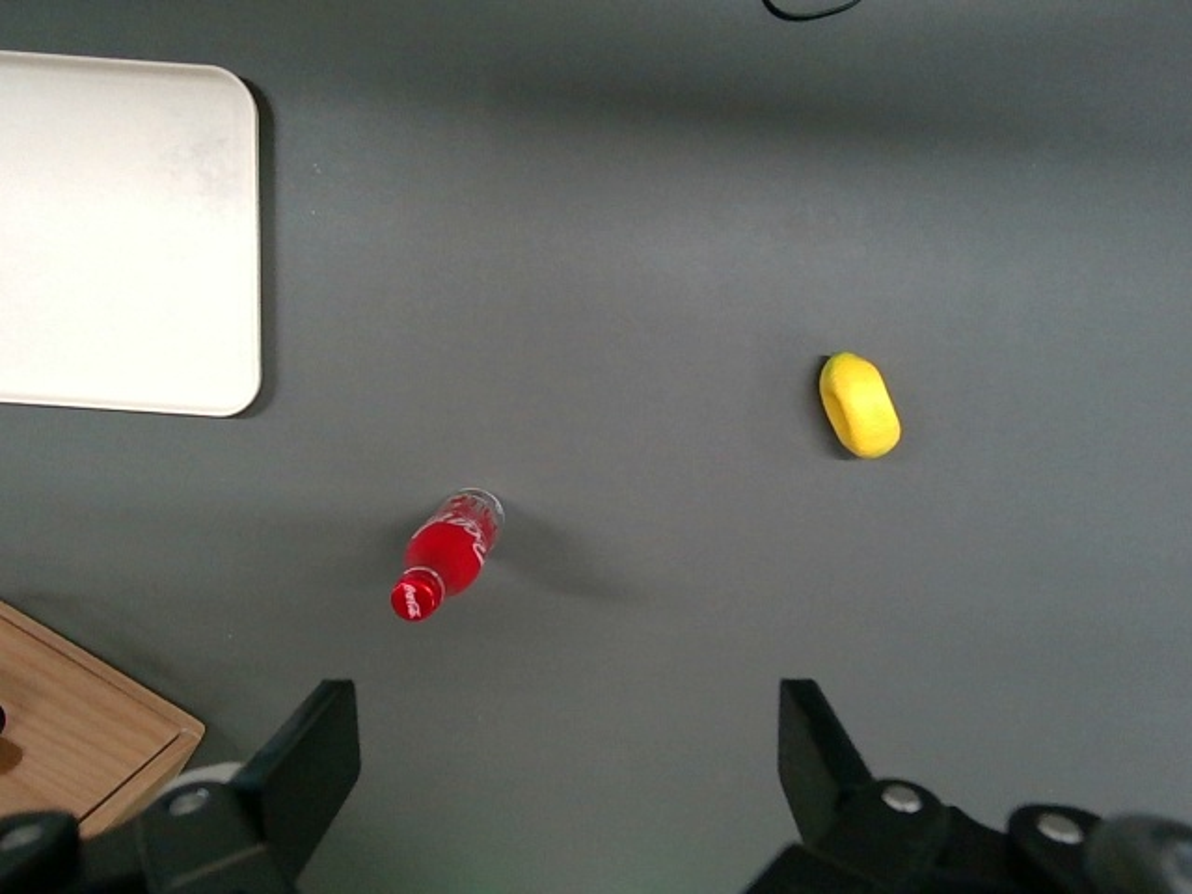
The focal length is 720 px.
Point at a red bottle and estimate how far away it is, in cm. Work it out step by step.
Location: (449, 548)
Opposite edges: (419, 530), (473, 580)
Span in the image = √((473 - 419)² + (580 - 530)²) = 74 px
Physical span ≈ 5.1 cm
Depth = focal length · physical span / span in the image = 720 · 5.1 / 74 = 49.6 cm
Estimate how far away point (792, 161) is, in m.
0.561
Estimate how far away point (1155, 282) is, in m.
0.577
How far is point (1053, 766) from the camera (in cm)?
64.8
